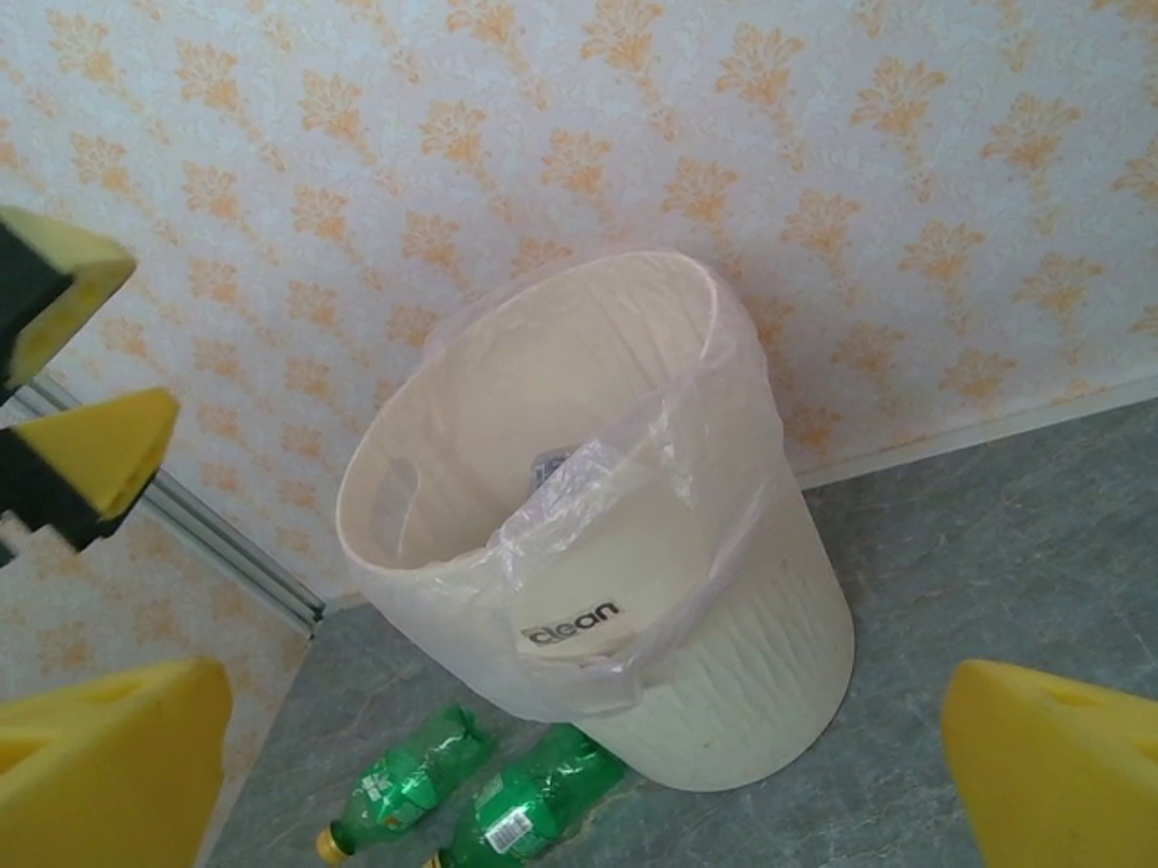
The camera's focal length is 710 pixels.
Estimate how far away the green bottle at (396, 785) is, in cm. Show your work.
Physical size ≈ 5.7 cm
Edge pixels: (377, 764), (422, 815)
Size in the image = √((422 − 377)² + (815 − 764)²) = 68 px
Depth = focal length × physical size / size in the image = 710 × 5.7 / 68 = 59.5 cm
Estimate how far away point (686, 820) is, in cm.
48.9
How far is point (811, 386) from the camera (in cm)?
62.9
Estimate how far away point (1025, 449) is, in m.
0.560
